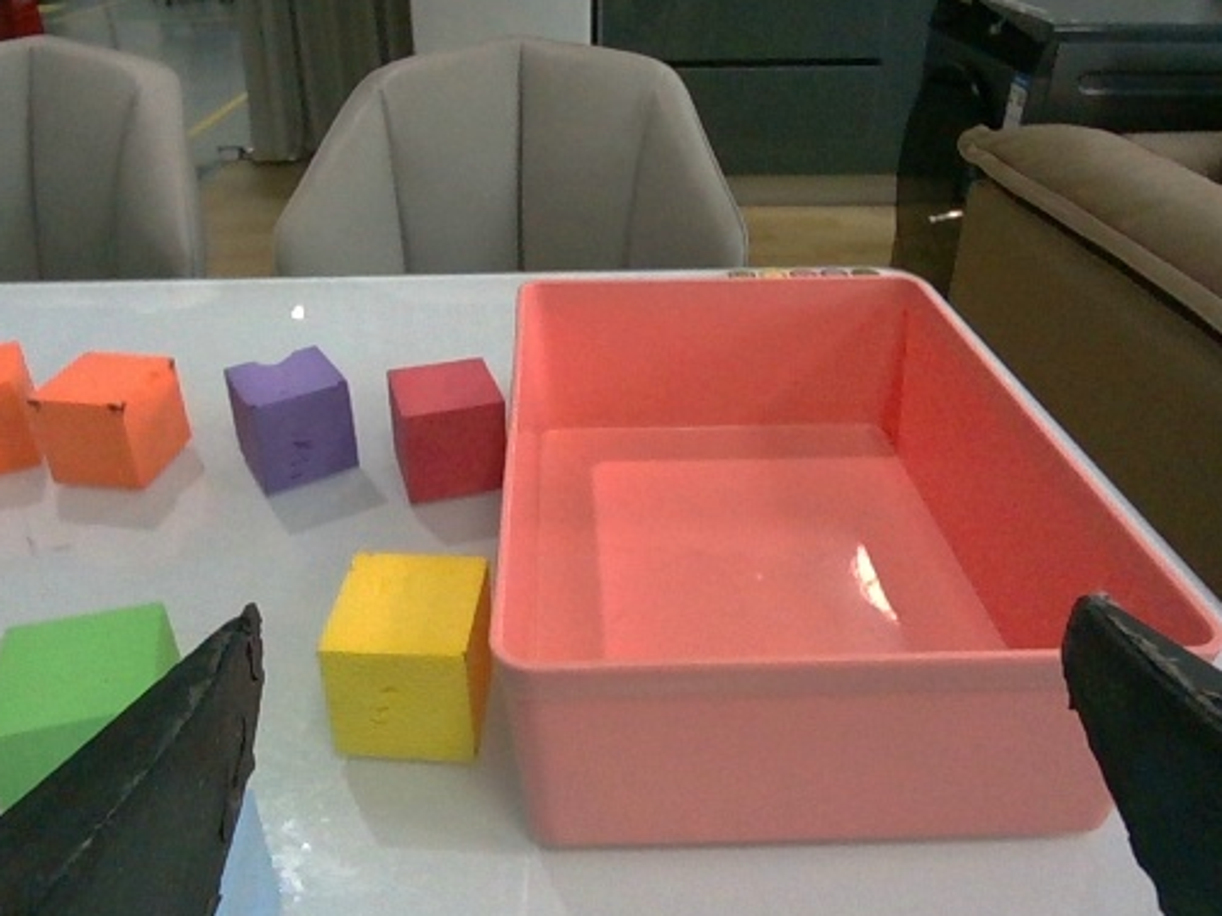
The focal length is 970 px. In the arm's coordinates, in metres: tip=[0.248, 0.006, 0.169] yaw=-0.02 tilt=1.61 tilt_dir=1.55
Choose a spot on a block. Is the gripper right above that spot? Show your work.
Block: at (406, 637)
Where the gripper would land: below the picture
Error right in the picture ≈ -0.068 m
Error up in the picture ≈ 0.221 m
Picture right, in the arm's axes = (cos(yaw), sin(yaw)) = (cos(-0.02), sin(-0.02)) = (1.000, -0.020)
Picture up, in the arm's axes = (-sin(yaw), cos(yaw)) = (0.020, 1.000)
Move = error right × picture right + error up × picture up = -0.068 × (1.000, -0.020) + 0.221 × (0.020, 1.000) = (-0.064, 0.222) m
Target = tip + move = (0.248, 0.006) + (-0.064, 0.222) = (0.184, 0.228) m
Distance to move = √((-0.064)² + 0.222²) = 0.231 m
Lined up (within 0.02 m)? 0.231 ≥ 0.02, so no
